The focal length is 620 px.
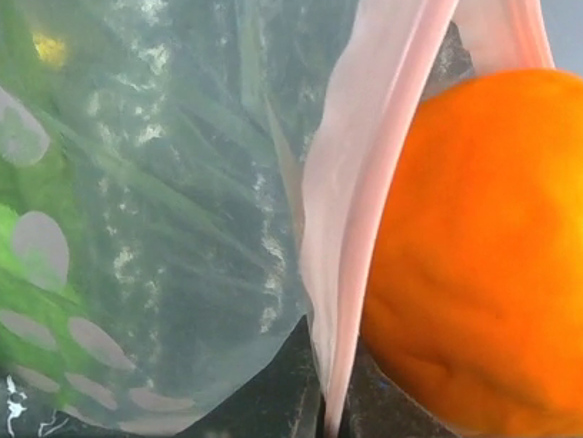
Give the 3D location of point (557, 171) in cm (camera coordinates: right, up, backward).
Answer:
(4.6, 0.8, -10.3)

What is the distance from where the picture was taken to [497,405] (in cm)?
10.8

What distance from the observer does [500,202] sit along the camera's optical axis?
105 millimetres

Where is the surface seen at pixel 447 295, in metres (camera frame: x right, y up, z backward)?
(0.028, -0.014, -0.108)

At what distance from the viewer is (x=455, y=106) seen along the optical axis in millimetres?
112

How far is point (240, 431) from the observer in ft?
0.263

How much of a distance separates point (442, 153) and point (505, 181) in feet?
0.041

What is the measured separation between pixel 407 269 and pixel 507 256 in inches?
0.71

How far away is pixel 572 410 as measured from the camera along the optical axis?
10.4 cm

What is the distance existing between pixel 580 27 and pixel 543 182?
2.485 ft

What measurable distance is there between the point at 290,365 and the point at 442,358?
0.092 feet

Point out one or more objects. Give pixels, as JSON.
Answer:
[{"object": "zip-top bag", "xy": [99, 193]}]

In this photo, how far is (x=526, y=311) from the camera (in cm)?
10.2

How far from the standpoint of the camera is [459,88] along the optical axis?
0.374 ft

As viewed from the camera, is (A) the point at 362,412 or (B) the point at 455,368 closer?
(A) the point at 362,412

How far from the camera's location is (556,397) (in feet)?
0.339

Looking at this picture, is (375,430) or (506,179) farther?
(506,179)
